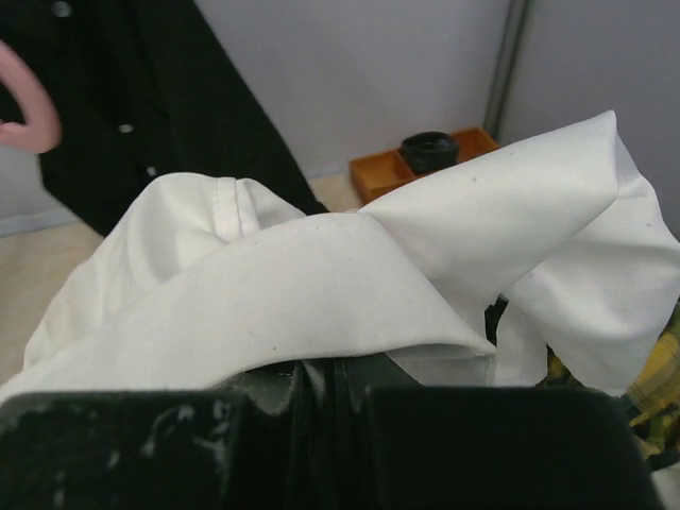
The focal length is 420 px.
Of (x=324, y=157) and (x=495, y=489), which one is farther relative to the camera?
(x=324, y=157)

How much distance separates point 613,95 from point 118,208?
2.177 ft

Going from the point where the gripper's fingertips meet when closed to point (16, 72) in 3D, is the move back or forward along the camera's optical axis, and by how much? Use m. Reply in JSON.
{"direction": "forward", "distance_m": 0.072}

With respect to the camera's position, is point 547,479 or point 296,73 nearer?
point 547,479

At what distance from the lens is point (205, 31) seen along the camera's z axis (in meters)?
0.28

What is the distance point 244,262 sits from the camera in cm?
11.2

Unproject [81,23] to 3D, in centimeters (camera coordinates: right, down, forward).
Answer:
(-20.4, -18.5, 32.4)

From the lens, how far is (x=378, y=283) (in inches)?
4.32

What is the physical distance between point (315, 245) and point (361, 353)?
3.2 centimetres

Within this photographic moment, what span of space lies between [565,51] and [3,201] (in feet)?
3.10

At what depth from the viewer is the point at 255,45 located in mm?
607

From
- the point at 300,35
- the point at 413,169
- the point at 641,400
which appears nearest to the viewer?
the point at 641,400

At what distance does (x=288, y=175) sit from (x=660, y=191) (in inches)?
16.38

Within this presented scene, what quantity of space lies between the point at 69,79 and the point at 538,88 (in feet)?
2.01

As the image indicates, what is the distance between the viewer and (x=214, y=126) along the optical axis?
319 mm

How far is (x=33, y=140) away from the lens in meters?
0.25

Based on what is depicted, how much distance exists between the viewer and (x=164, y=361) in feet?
0.34

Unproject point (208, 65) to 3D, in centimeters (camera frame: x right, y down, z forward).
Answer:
(-9.2, -13.6, 29.1)

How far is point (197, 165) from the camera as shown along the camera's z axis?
1.127 ft

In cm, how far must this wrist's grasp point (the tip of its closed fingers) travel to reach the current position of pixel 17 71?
22.1

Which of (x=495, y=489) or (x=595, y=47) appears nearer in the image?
(x=495, y=489)

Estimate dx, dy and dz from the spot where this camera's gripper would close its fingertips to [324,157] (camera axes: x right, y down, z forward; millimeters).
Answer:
(-25, -207, 622)

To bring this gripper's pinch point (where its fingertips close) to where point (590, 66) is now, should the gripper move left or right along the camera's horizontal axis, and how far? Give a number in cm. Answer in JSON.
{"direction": "right", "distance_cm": 32.1}

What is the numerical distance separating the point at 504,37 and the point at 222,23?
0.43 metres

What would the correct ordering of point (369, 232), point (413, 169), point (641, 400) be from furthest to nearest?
point (413, 169), point (641, 400), point (369, 232)

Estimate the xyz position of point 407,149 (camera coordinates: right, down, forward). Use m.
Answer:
(0.119, -0.192, 0.731)

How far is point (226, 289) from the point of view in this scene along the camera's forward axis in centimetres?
10.9
